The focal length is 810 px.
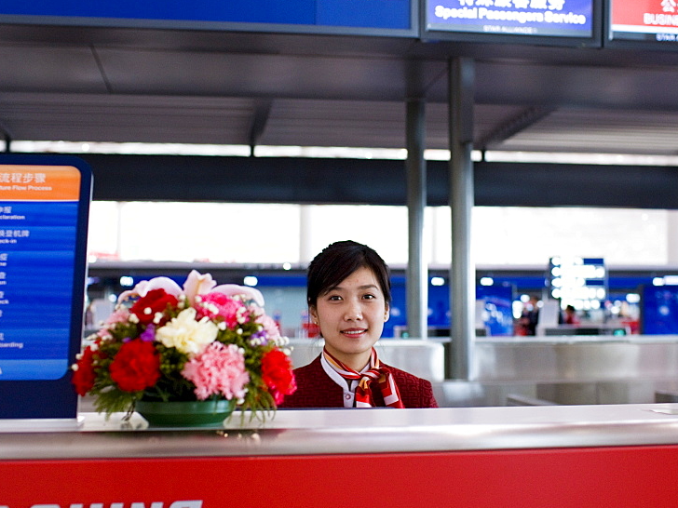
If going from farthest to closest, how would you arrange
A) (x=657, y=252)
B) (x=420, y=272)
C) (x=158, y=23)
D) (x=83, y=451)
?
(x=657, y=252) > (x=420, y=272) > (x=158, y=23) > (x=83, y=451)

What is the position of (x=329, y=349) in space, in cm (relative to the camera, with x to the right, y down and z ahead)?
(-3, 30, 253)

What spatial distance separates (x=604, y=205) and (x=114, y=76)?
635cm

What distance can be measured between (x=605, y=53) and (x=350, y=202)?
4228 millimetres

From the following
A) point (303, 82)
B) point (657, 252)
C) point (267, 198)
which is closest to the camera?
point (303, 82)

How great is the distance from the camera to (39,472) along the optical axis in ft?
4.93

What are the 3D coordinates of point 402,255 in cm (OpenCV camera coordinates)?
(218, 5, 2778)

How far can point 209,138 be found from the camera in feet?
30.8

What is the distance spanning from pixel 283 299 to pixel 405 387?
13.3 m

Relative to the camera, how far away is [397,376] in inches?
98.4

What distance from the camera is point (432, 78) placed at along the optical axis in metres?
6.17

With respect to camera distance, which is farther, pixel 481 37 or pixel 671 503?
pixel 481 37

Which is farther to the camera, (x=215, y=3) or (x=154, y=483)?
(x=215, y=3)

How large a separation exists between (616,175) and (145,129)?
220 inches

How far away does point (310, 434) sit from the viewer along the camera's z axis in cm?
161

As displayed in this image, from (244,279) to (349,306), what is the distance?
42.4 feet

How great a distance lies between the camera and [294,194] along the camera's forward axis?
29.1ft

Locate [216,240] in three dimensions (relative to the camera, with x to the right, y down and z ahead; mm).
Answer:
(-4312, -476, 28237)

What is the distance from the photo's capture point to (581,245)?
2942 cm

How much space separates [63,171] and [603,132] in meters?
8.68

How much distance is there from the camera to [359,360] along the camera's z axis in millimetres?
2526

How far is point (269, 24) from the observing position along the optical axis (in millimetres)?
4523

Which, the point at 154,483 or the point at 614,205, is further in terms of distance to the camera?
the point at 614,205
